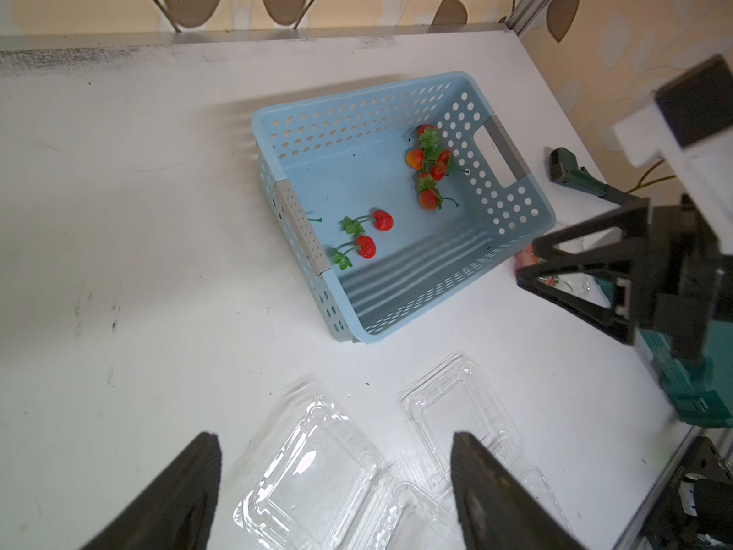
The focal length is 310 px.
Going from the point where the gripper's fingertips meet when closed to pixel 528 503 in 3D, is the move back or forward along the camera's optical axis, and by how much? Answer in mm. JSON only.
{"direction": "back", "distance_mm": 24}

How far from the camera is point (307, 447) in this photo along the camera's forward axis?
0.899 ft

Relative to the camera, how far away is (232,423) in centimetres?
25.4

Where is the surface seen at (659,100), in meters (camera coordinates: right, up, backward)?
(0.159, 0.090, -0.184)

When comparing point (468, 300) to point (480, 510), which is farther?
point (468, 300)

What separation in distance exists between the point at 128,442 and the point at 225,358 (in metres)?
0.089

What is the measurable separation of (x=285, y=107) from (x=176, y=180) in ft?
0.432

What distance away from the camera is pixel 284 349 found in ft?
0.949

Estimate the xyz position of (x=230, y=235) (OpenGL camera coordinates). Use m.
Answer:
(-0.139, 0.038, -0.299)

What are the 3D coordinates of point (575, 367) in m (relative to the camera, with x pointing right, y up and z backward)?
(0.276, -0.115, -0.441)

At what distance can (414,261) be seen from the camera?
0.379 metres

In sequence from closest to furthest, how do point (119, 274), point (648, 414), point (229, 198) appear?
point (119, 274)
point (229, 198)
point (648, 414)

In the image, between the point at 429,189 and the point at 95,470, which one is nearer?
the point at 95,470

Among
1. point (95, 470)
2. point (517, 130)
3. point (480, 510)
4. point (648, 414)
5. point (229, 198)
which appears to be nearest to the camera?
point (480, 510)

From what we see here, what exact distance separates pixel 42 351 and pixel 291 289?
202 mm

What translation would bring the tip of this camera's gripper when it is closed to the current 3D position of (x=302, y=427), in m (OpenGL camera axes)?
(-0.050, -0.080, -0.182)

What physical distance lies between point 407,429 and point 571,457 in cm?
22.1

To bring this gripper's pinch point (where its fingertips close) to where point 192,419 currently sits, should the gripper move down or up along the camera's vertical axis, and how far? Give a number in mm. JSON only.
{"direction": "down", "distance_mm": 63}

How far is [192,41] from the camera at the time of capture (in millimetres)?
356

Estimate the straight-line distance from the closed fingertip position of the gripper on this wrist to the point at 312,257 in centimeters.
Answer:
16.7

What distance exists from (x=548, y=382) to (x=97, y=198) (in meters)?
0.534

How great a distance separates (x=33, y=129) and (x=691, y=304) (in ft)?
1.713

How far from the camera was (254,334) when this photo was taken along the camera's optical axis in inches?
11.09

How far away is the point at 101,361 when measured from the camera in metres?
0.228

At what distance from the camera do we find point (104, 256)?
248 millimetres

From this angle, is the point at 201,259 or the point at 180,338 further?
the point at 201,259

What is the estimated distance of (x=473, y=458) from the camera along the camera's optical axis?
0.276ft
